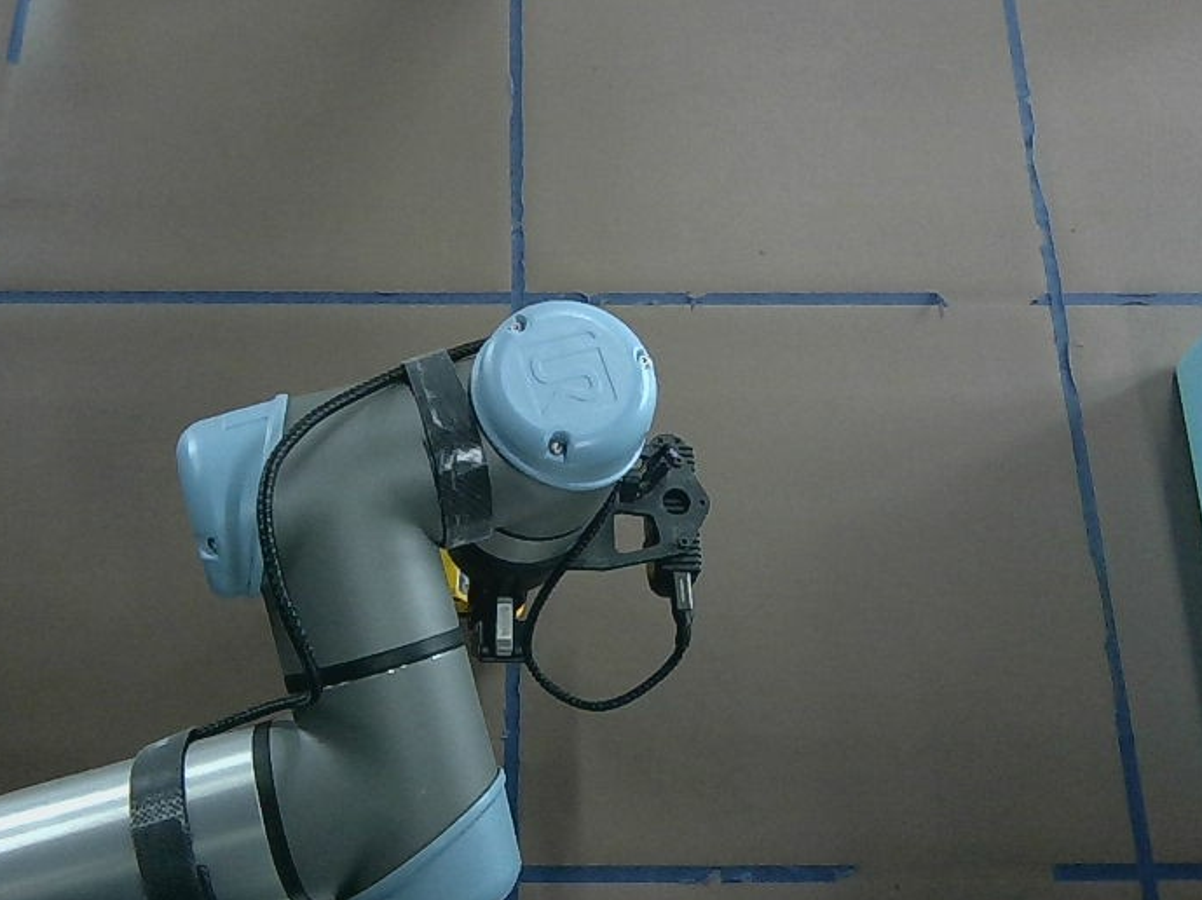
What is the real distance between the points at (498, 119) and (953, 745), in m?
0.564
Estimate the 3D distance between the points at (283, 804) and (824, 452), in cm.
50.9
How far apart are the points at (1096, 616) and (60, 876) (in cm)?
66.2
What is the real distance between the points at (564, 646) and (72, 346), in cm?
41.7
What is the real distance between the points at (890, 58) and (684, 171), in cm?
20.0
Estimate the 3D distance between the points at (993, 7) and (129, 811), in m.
0.892
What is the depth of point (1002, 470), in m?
0.853
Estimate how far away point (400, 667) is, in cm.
47.5
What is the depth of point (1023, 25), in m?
0.986
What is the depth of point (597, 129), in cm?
94.7
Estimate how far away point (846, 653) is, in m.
0.809
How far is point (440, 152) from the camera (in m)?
0.941
